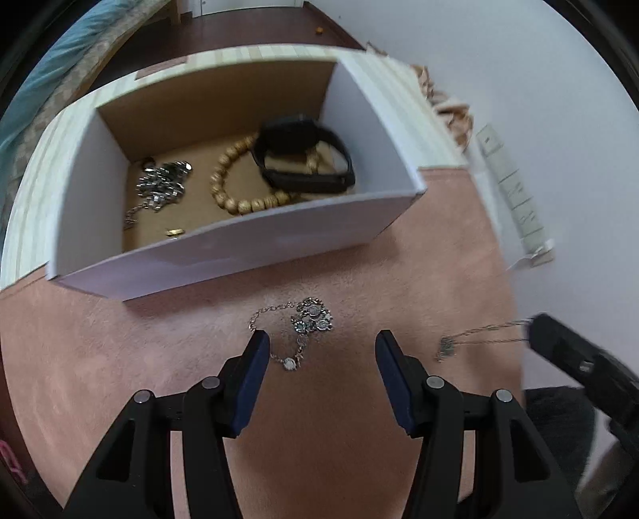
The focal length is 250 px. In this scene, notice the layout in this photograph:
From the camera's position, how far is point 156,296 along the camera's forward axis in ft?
0.434

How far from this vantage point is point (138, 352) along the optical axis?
0.121 metres

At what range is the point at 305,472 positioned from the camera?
0.123 meters

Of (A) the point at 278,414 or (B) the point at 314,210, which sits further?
(A) the point at 278,414

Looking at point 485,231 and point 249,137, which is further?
point 485,231

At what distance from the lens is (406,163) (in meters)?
0.104

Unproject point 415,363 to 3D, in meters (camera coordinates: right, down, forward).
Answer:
(0.037, 0.036, 0.087)

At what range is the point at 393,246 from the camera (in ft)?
0.571

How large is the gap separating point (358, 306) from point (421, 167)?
0.147 metres

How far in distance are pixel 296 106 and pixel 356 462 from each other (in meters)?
0.266

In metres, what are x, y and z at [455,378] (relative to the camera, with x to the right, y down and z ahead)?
(0.106, 0.085, 0.159)

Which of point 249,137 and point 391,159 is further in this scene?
point 249,137

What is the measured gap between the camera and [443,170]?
8.24 inches

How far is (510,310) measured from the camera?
0.617ft

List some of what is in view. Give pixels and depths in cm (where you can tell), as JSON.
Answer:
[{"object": "open white box", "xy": [224, 255], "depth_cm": 11.0}, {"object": "thin necklace", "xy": [447, 347]}, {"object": "chain bracelet", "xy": [298, 329]}, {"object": "pink blanket", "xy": [120, 359], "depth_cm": 11.6}]

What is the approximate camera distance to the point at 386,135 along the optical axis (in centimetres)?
10.8

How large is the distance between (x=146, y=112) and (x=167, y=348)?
0.161m

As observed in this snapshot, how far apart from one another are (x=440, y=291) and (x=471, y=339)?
5.3cm
